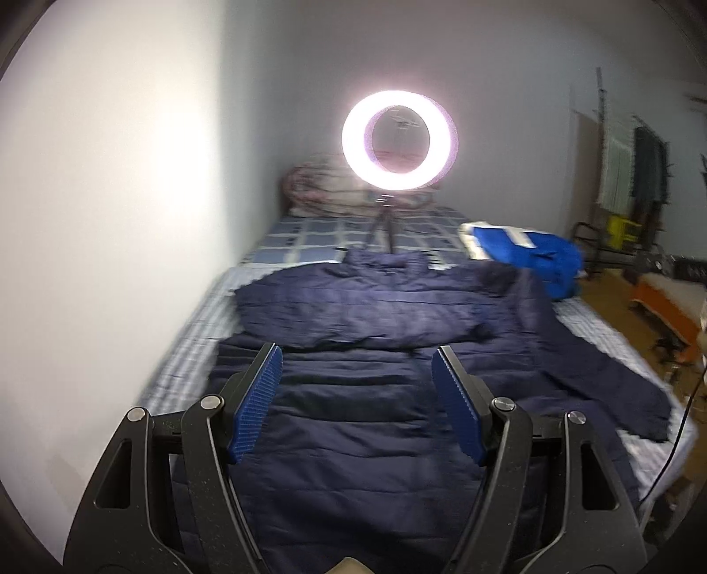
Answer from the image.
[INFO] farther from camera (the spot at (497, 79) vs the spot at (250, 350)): The spot at (497, 79).
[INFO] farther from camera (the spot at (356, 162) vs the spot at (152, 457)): The spot at (356, 162).
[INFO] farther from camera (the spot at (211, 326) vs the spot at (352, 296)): The spot at (352, 296).
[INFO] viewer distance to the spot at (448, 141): 59.5 centimeters.
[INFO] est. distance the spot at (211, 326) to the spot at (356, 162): 49.4 centimeters.
